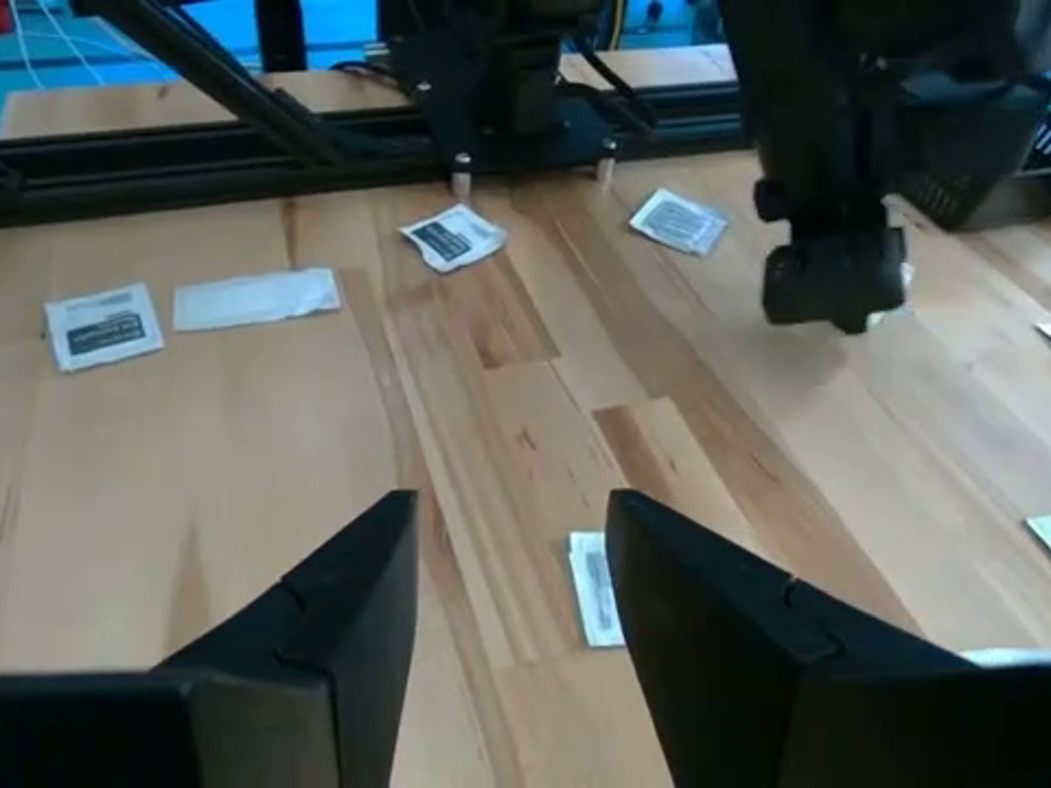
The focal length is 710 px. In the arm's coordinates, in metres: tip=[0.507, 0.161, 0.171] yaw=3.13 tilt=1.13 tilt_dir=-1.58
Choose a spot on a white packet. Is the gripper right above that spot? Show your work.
White packet: at (454, 237)
Where the gripper would land: below the picture
Offset right in the picture: about -0.014 m
Offset up in the picture: about 0.315 m
Picture right, in the arm's axes = (cos(yaw), sin(yaw)) = (cos(3.13), sin(3.13)) = (-1.000, 0.012)
Picture up, in the arm's axes = (-sin(yaw), cos(yaw)) = (-0.012, -1.000)
Move = offset right * picture right + offset up * picture up = -0.014 * (-1.000, 0.012) + 0.315 * (-0.012, -1.000) = (0.010, -0.315) m
Target = tip + move = (0.507, 0.161) + (0.010, -0.315) = (0.517, -0.154) m
Length of the move = sqrt(0.010^2 + (-0.315)^2) = 0.315 m
Lined up (within 0.02 m)? 0.315 >= 0.02, so no
